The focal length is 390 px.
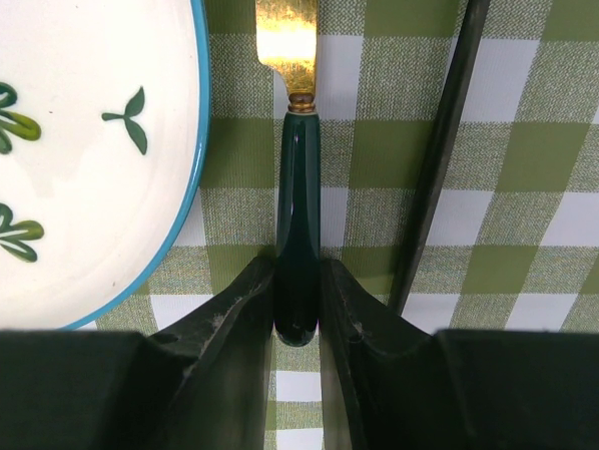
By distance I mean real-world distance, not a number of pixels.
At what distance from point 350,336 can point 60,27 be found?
10.2cm

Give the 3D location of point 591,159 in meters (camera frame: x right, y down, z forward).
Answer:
(0.097, -0.022, 0.128)

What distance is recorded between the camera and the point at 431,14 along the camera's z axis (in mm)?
104

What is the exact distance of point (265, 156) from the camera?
12.6 cm

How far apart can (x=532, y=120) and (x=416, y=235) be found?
5.1 cm

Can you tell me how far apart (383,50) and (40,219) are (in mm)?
120

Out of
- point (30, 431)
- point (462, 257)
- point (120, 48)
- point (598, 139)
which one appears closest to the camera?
point (30, 431)

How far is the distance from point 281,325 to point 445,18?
10.6 centimetres

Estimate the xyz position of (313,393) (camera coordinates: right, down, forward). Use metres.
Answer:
(0.007, 0.082, 0.193)

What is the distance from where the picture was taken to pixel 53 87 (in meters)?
0.106

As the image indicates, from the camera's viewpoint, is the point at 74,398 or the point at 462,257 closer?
the point at 74,398

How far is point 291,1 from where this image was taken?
93 mm

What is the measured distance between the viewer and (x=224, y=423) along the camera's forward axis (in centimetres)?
6.6

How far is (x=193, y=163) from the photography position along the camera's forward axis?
0.103 metres

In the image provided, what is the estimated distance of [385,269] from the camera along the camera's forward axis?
0.498 ft

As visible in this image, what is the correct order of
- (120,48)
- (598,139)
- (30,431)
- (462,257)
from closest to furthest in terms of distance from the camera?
(30,431), (120,48), (598,139), (462,257)

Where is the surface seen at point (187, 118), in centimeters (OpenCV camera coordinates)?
(-2.9, -2.7, 10.1)

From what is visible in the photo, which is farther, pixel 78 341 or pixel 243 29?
pixel 243 29

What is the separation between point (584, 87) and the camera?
115mm

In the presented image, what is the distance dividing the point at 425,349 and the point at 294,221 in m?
0.082

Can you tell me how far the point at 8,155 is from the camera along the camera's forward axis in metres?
0.117

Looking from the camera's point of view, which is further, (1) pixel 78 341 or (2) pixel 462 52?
(2) pixel 462 52

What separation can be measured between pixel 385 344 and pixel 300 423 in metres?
0.161
